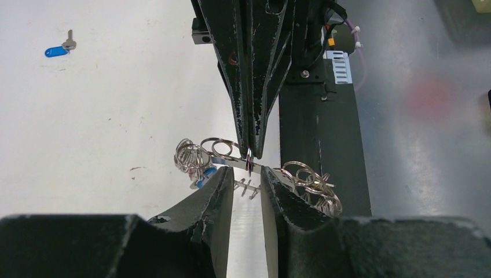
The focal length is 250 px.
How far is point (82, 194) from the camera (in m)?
0.388
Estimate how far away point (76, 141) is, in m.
0.421
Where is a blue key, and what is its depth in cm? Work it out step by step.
Pixel: (55, 51)
Endpoints: (44, 53), (66, 50)
Apparent size = √((66 − 44)² + (53 − 50)²) = 22 px
Physical size ≈ 4.2 cm
Distance = focal length × physical size / apparent size = 250 × 4.2 / 22 = 47.7 cm
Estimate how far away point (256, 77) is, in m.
0.130
